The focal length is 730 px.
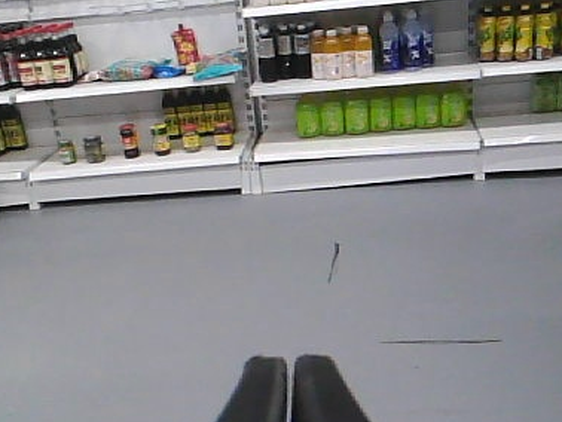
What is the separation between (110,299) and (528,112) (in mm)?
1940

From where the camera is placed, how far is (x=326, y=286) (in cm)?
218.7

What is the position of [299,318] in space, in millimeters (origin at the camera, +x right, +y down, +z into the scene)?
(50, 300, 2025)

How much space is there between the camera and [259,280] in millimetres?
2273

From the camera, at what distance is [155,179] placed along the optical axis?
303.4cm

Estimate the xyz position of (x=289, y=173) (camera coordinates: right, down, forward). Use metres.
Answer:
(0.031, -0.152, 2.967)

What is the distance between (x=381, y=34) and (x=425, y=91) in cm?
30.6

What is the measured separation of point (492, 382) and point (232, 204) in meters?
1.484

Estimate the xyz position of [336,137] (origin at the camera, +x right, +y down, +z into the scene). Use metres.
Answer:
(0.233, -0.308, 3.091)

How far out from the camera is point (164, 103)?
3.226m

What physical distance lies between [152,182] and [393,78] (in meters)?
1.060

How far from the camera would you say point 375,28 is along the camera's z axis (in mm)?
3029

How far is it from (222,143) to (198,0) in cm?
62.4

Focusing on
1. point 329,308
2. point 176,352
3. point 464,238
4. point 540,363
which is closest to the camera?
point 540,363

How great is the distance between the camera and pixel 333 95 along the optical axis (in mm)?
3044

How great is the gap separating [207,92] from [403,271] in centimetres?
138.9

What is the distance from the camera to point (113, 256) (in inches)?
100.77

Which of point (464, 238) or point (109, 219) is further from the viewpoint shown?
point (109, 219)

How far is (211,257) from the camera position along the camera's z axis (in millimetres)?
2462

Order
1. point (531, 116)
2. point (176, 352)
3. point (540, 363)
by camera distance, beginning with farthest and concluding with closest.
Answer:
point (531, 116), point (176, 352), point (540, 363)

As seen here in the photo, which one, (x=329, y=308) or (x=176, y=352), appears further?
(x=329, y=308)

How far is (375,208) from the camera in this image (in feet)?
8.916

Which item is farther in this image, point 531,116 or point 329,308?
point 531,116
